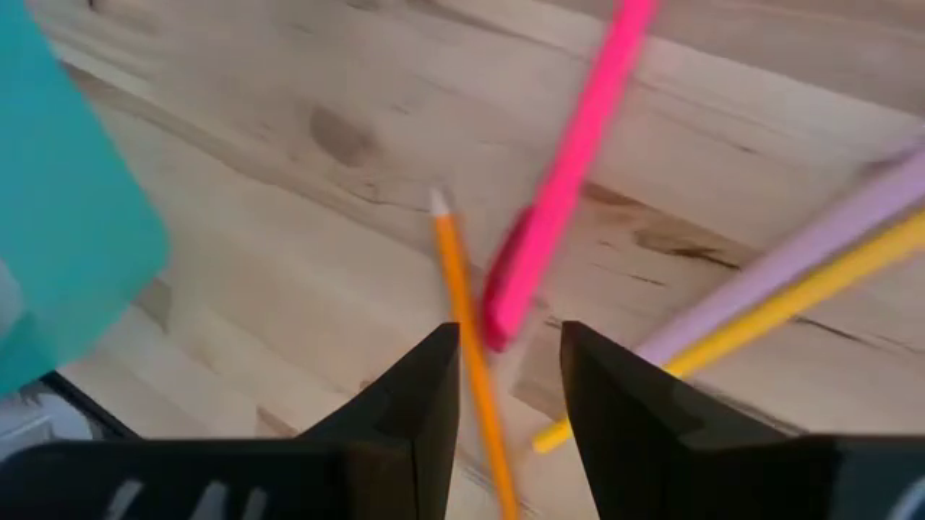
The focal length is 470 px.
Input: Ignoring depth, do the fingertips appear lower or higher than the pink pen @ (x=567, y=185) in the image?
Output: lower
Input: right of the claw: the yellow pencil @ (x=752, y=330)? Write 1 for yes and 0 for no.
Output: 1
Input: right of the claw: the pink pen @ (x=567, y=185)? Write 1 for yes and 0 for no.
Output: 1
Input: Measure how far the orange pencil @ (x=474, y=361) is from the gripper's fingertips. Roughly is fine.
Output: 8 cm
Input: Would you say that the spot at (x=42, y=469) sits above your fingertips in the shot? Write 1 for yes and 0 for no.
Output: 0
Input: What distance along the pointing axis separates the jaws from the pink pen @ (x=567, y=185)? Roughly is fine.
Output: 5 cm
